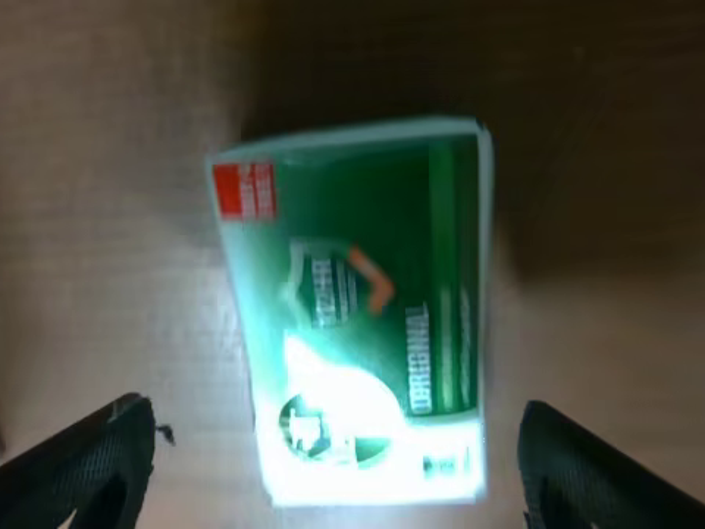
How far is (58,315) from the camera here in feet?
0.438

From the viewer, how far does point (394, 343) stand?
0.315 feet

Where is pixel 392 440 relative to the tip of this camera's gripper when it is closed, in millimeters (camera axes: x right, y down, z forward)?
(13, 3, 8)

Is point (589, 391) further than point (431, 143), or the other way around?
point (589, 391)

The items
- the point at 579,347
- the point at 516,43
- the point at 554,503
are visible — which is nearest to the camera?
the point at 554,503

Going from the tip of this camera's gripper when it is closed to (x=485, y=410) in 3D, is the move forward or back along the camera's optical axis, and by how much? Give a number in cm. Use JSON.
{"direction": "forward", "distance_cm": 4.4}

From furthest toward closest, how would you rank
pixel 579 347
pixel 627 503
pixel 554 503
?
1. pixel 579 347
2. pixel 554 503
3. pixel 627 503

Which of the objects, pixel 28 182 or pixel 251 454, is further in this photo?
pixel 251 454

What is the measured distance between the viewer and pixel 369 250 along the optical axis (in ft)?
0.298

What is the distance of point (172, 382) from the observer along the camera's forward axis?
139mm

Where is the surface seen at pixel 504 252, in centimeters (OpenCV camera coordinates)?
(3.8, -0.3, 12.3)

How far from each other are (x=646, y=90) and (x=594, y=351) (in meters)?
0.066

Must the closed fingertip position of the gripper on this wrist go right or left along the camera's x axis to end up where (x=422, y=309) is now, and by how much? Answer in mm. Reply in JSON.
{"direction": "right", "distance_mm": 18}

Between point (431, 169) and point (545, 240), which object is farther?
point (545, 240)

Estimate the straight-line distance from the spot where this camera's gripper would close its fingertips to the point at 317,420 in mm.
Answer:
8

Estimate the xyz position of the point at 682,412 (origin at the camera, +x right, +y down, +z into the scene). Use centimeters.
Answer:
(9.2, 4.1, 13.6)

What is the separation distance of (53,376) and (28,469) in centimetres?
8.8

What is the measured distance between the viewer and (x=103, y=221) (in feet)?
0.406

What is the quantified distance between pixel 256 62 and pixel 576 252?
0.298ft

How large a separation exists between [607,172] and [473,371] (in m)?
0.058

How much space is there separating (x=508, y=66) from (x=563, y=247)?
0.046 meters

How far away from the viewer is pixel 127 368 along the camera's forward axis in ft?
0.455

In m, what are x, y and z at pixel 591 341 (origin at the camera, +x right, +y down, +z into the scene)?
(0.064, 0.021, 0.130)

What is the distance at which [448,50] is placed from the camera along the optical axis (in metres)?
0.108

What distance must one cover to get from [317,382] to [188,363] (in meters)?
0.056

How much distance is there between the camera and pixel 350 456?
0.343 feet

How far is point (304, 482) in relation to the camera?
0.108m
